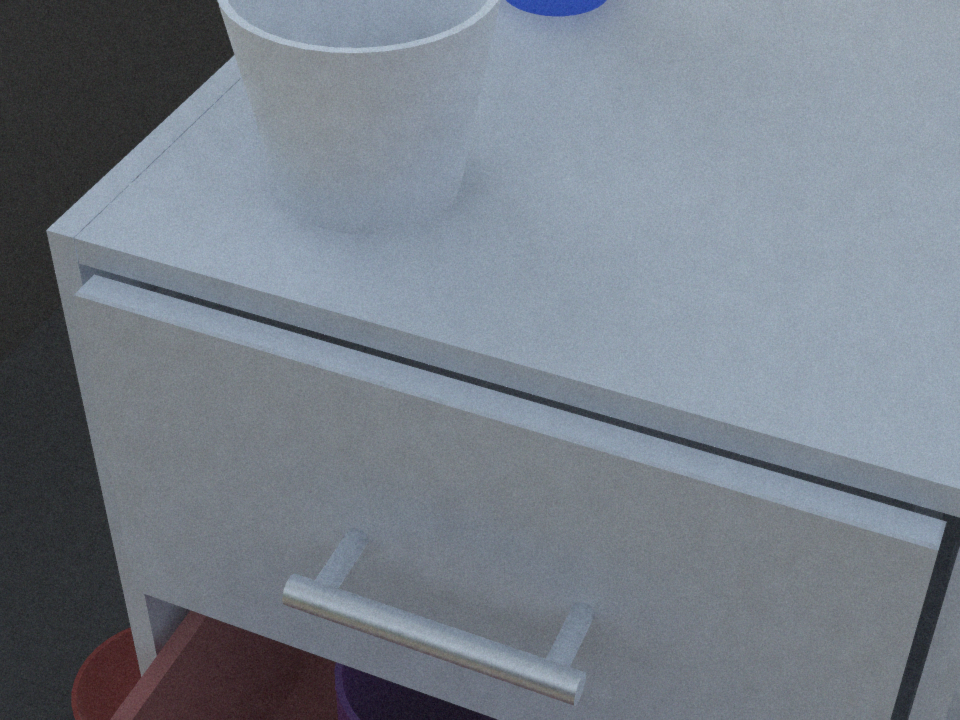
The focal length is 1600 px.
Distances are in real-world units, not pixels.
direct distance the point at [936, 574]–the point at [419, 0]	0.302 metres
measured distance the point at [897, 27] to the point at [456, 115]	0.223 metres
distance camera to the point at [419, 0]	0.545 metres
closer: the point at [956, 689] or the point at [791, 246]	the point at [791, 246]
